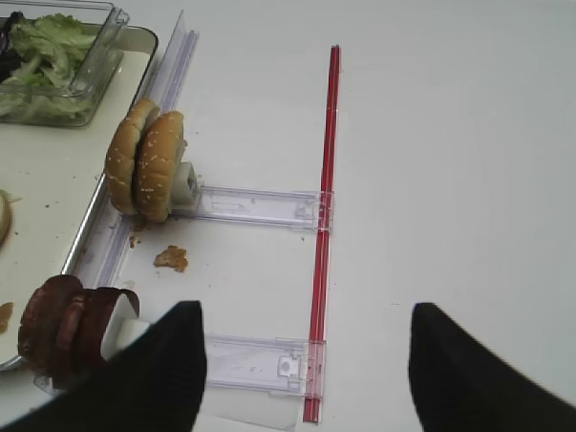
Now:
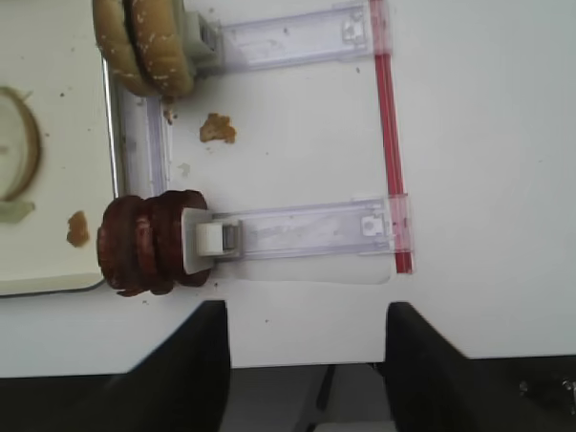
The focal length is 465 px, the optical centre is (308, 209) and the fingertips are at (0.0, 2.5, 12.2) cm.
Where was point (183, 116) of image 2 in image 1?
[146, 243]
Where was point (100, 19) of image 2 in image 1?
[119, 137]
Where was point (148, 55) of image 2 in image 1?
[144, 170]
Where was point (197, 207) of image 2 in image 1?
[132, 305]
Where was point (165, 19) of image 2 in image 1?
[169, 149]
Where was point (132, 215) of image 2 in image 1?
[70, 293]
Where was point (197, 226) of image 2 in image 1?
[125, 320]
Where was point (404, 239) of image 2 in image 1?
[316, 385]
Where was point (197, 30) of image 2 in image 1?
[186, 175]
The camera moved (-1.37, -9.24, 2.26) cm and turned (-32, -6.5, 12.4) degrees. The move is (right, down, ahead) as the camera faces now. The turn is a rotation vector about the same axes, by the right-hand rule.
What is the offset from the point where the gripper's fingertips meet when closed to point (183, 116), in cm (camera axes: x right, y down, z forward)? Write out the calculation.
Same point in image 1: (146, 243)
Lens distortion: small
Without the rotation = (146, 243) rotated by (32, 6.5, -12.4) degrees = (172, 3)
Parallax in y = 3 - 116 = -113 px
Pixels from centre = 3 - 209 = -206 px
Depth = (focal length * move down - pixels from centre * move ahead) / parallax = (465 * (-9.24) - (-206) * 2.26) / (-113) = (-4296.6 - (-465.56)) / (-113) = -3831.04 / (-113) = 33.9 cm
Right of the camera = (x - centre x) * depth / focal length = (183 - 308) * 33.9 / 465 = -9.1 cm
Down from the camera = (y - centre y) * depth / focal length = (116 - 209) * 33.9 / 465 = -6.8 cm
Offset = (right, down, depth) - fingertips = (-9.1, -6.8, 33.9) - (0.0, 2.5, 12.2) = (-9.1, -9.3, 21.7) cm
Would closing now pinch that exact spot? no
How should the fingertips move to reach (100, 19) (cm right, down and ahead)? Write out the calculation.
Same point in image 1: (119, 137)
Lens distortion: small
Without the rotation = (119, 137) rotated by (32, 6.5, -12.4) degrees = (94, -124)
Parallax in y = -124 - 19 = -143 px
Pixels from centre = -124 - 209 = -333 px
Depth = (focal length * move down - pixels from centre * move ahead) / parallax = (465 * (-9.24) - (-333) * 2.26) / (-143) = (-4296.6 - (-752.58)) / (-143) = -3544.02 / (-143) = 24.8 cm
Right of the camera: about -10.9 cm
Down from the camera: about -10.0 cm
Offset = (right, down, depth) - fingertips = (-10.9, -10.0, 24.8) - (0.0, 2.5, 12.2) = (-10.9, -12.5, 12.6) cm
Would closing now pinch that exact spot? no
